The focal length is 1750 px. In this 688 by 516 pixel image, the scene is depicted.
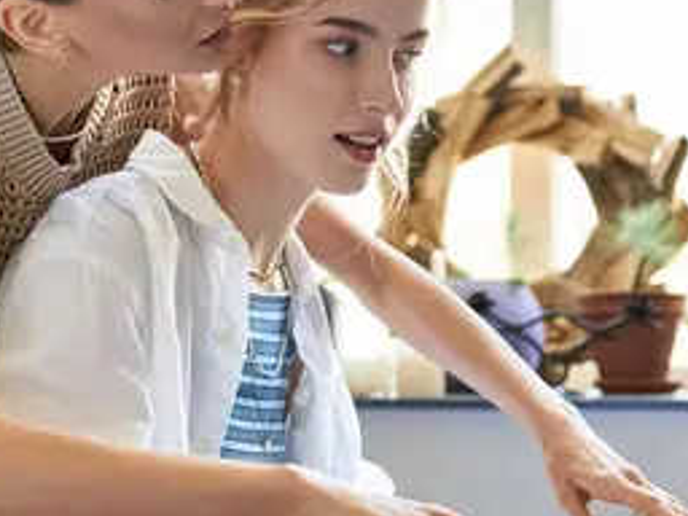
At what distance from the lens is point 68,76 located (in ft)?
4.37

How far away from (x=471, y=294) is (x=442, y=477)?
25 centimetres

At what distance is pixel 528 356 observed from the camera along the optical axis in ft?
7.57

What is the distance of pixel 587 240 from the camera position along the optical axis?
2549 millimetres

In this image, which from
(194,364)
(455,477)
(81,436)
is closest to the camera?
(81,436)

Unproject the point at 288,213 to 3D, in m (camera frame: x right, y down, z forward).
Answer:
(-0.04, -0.03, 1.36)

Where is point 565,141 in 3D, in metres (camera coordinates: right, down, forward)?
(0.32, -0.17, 2.52)

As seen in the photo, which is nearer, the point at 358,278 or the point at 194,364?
the point at 194,364

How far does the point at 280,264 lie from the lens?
56.3 inches

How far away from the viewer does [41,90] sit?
1.34m

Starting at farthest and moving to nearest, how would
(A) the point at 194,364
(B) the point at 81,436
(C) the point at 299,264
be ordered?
(C) the point at 299,264, (A) the point at 194,364, (B) the point at 81,436

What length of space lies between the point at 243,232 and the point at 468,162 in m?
1.32

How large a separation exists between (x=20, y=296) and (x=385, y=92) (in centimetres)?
36

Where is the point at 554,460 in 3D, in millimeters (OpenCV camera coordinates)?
(158, 152, 1321)

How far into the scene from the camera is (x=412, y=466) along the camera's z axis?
2.34 meters

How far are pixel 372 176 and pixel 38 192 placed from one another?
249 millimetres

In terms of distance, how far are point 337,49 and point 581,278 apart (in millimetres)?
1259

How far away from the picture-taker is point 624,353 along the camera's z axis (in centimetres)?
234

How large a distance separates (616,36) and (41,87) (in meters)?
1.55

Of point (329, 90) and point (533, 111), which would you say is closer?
point (329, 90)

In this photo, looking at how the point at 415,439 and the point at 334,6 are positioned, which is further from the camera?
the point at 415,439

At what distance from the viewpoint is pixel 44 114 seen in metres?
1.34

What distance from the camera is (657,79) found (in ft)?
8.79
